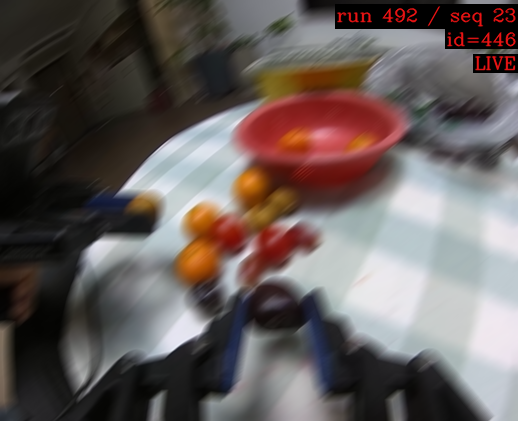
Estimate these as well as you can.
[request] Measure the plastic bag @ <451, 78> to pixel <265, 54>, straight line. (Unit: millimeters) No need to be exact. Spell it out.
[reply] Two thousand two hundred twenty-five millimetres
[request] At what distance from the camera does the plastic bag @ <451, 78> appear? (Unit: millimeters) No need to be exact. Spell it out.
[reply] Two hundred fifty-two millimetres
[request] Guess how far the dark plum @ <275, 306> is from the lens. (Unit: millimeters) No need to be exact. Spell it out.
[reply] One hundred three millimetres
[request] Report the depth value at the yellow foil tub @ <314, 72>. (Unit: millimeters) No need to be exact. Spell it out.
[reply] Three hundred three millimetres
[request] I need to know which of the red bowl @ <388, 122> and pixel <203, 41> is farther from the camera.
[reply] Pixel <203, 41>
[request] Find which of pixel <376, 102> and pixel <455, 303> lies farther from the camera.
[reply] Pixel <376, 102>
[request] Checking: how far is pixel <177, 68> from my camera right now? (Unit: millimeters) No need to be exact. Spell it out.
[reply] Two thousand four hundred seventy-six millimetres
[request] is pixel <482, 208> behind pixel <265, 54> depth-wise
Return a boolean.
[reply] False
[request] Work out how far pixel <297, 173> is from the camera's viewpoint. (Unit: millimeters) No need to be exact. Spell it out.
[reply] Two hundred thirty-five millimetres
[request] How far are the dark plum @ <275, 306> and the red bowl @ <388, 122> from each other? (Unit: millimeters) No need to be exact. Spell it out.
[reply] Two hundred fifty millimetres
